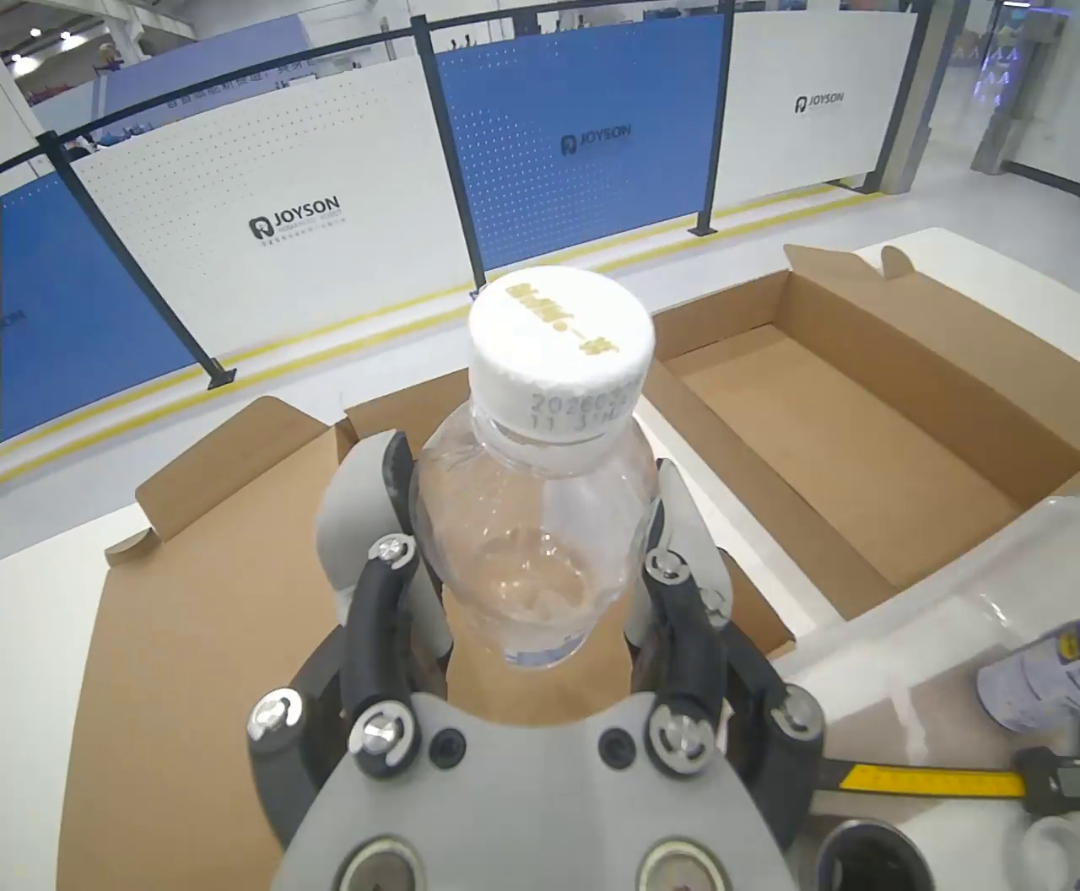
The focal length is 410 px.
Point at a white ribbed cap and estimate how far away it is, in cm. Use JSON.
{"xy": [564, 342], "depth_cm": 7.4}
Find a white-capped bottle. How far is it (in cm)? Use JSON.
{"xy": [534, 490], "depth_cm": 9.5}
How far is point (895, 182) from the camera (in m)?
2.43
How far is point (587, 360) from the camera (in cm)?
7.2
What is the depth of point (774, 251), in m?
2.14
